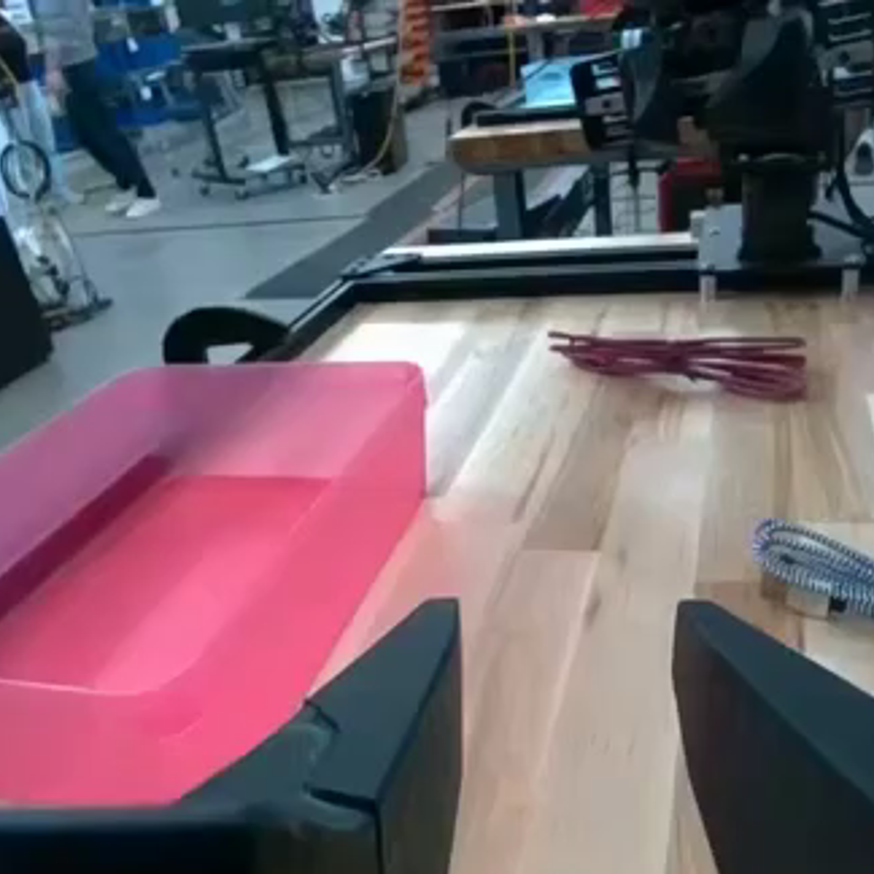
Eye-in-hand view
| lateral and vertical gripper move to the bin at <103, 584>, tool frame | left 20.7 centimetres, then down 12.8 centimetres |
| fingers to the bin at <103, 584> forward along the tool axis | 28.1 centimetres |
